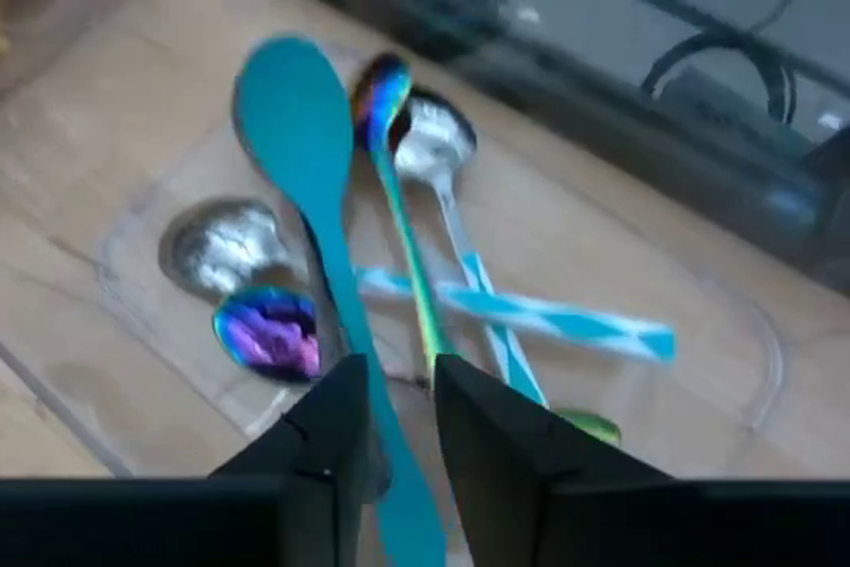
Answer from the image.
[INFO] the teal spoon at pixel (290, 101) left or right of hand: left
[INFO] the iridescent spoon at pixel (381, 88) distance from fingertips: 12.2 cm
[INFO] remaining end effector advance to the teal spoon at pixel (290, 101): 9.2 cm
